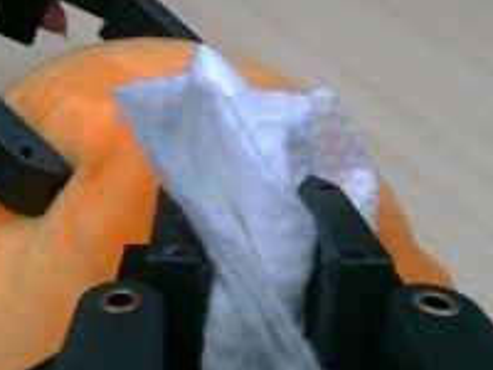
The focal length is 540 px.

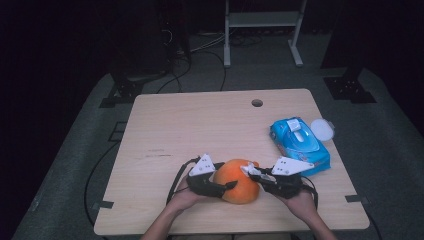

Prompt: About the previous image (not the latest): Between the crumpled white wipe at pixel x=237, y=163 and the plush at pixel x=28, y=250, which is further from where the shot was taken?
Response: Comparing the plush at pixel x=28, y=250 with the crumpled white wipe at pixel x=237, y=163, the object at greater depth is the plush.

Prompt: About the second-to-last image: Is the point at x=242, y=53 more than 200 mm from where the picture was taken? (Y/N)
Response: Y

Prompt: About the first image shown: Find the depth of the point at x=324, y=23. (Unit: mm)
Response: The picture puts the point at x=324, y=23 at a depth of 378 mm.

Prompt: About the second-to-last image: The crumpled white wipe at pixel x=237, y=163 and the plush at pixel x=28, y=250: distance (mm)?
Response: The real-world distance between the crumpled white wipe at pixel x=237, y=163 and the plush at pixel x=28, y=250 is approximately 51 mm.

